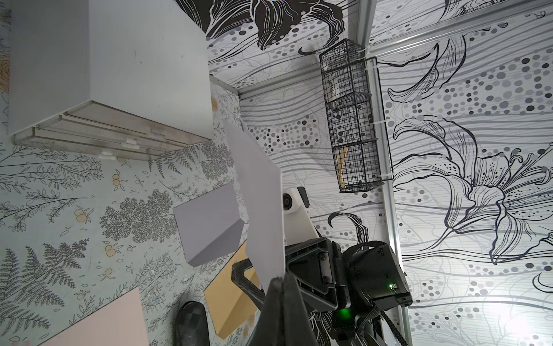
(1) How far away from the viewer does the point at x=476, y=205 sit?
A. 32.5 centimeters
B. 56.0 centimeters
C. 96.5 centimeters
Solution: B.
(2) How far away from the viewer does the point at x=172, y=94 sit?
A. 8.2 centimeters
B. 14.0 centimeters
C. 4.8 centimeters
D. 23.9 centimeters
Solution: D.
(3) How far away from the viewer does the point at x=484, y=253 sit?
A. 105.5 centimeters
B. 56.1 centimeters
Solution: B.
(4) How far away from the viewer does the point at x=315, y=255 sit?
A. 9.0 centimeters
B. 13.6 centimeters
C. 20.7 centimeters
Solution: C.
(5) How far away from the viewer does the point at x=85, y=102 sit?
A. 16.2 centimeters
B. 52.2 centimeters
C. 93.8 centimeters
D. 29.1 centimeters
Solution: A.
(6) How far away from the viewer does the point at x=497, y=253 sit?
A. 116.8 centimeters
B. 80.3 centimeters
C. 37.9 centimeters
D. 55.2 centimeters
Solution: D.
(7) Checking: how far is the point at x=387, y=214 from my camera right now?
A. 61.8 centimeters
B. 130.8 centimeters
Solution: A.
